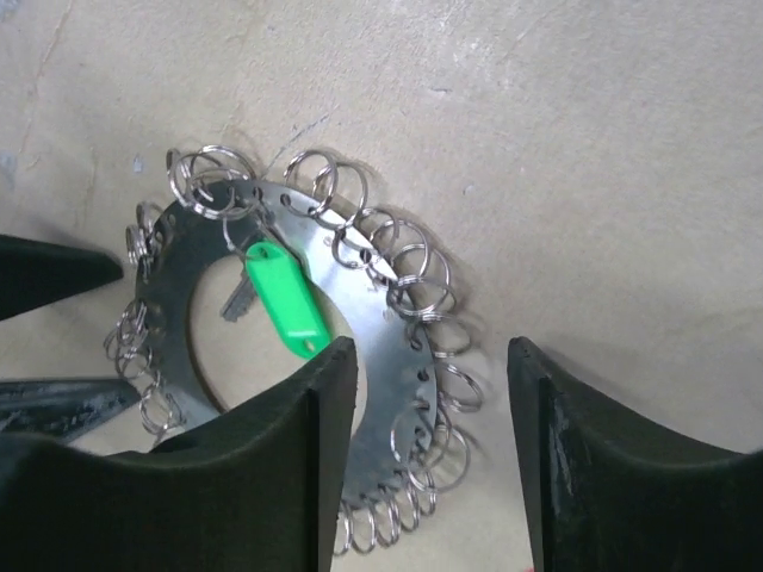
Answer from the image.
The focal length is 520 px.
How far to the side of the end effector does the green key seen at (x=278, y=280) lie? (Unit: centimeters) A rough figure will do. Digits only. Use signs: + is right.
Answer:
-5
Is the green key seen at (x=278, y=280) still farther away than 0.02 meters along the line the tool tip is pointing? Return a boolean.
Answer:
true
